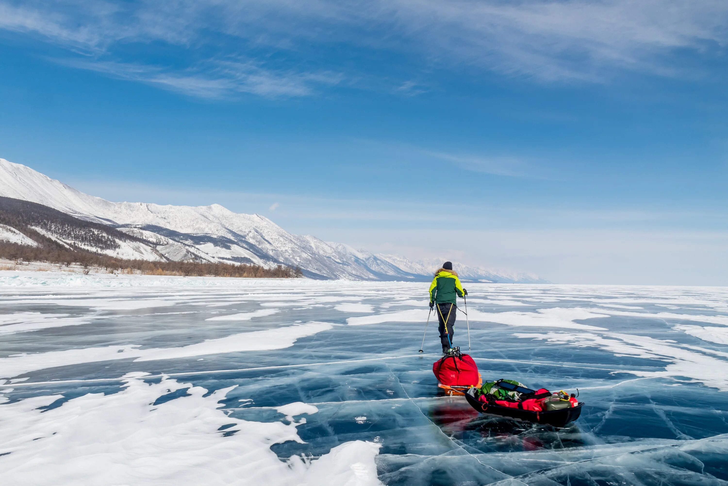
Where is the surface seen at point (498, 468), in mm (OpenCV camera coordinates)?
(1350, 2268, 4176)

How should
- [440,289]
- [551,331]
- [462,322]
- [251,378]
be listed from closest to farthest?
1. [251,378]
2. [440,289]
3. [551,331]
4. [462,322]

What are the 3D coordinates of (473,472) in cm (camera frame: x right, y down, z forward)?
(108, 226, 410)

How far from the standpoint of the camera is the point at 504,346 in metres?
10.9

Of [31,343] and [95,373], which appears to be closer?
[95,373]

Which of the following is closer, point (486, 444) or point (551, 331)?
point (486, 444)

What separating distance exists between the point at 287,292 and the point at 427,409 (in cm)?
3102

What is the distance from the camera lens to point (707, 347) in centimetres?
1095

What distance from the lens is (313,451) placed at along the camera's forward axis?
4.48 meters

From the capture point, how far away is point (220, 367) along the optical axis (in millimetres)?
8297

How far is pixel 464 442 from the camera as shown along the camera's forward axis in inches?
191

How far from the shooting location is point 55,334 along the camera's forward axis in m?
11.8

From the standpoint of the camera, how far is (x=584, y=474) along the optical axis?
4.06 metres

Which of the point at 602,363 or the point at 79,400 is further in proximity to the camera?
the point at 602,363

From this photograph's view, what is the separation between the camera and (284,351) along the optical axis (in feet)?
33.1

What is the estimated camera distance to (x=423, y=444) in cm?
477

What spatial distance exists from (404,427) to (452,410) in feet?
3.31

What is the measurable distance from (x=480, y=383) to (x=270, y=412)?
332 centimetres

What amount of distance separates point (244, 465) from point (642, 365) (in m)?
8.50

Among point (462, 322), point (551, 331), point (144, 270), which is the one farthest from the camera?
point (144, 270)

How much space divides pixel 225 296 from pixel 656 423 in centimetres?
2734

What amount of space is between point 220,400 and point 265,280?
62.1 m

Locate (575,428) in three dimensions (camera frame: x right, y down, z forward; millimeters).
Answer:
(2691, 2346, 5273)
